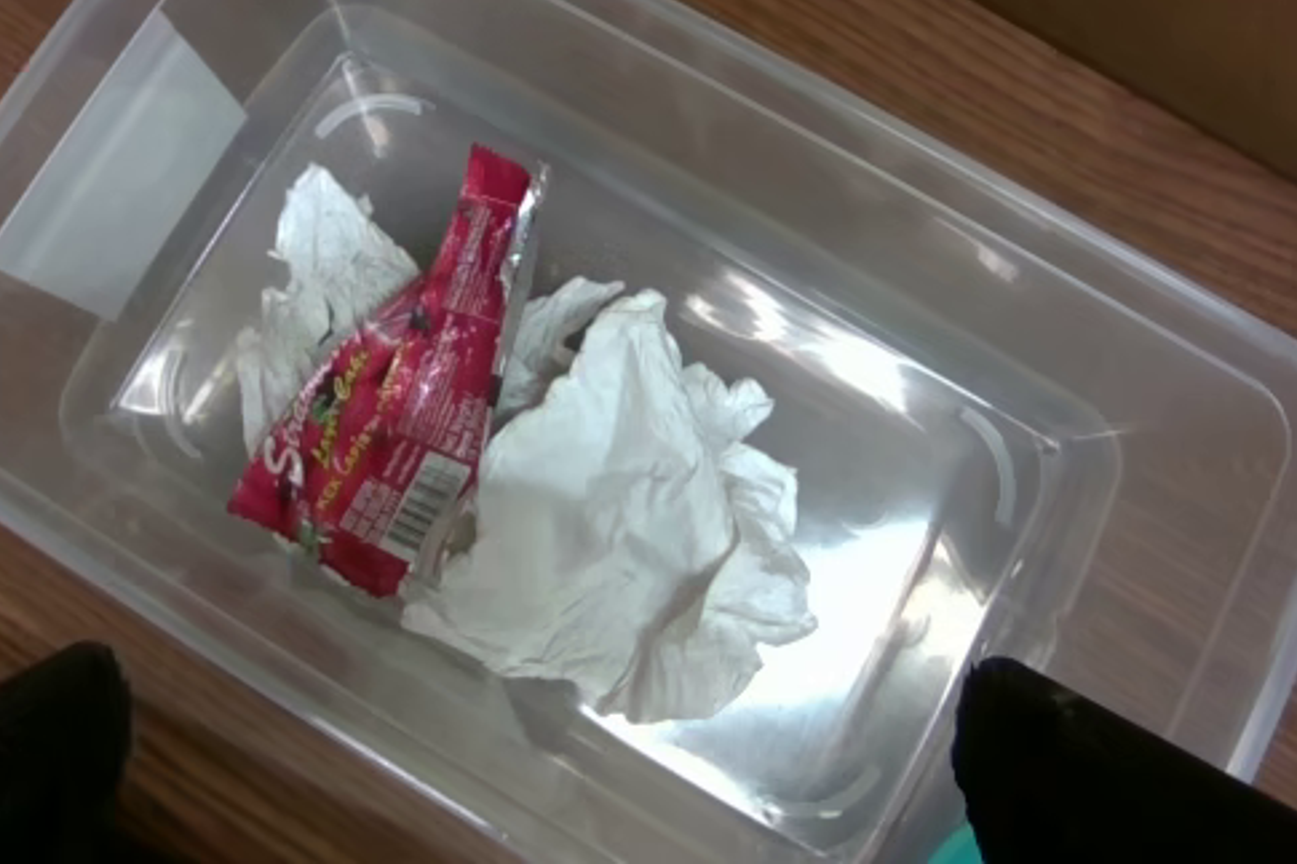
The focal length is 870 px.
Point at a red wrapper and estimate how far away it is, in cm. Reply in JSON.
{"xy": [399, 383], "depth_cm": 26.7}
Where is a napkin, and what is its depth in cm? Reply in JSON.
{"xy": [621, 504], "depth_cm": 26.4}
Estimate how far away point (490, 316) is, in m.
0.259
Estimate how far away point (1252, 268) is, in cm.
31.0
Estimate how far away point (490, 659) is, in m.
0.267
